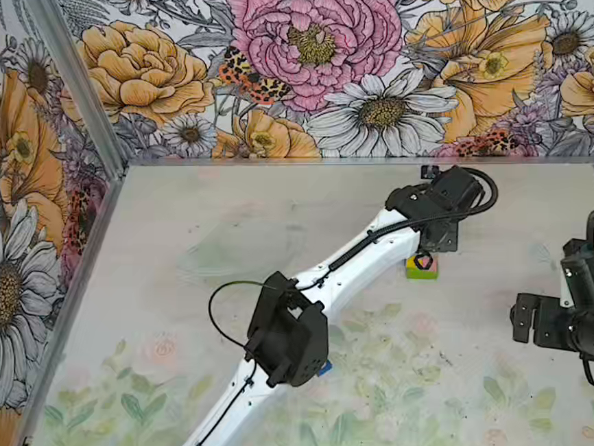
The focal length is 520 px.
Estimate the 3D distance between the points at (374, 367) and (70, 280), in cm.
65.6
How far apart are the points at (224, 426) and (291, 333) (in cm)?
14.1
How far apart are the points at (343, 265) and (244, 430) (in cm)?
24.4
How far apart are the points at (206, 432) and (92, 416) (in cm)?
33.0
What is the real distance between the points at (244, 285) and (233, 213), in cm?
57.8
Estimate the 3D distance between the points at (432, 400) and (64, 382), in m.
0.632
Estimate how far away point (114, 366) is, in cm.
91.7
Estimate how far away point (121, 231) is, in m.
1.114
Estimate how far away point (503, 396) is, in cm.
88.3
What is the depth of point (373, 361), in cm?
93.5
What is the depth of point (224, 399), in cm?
65.5
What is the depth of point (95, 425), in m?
0.848
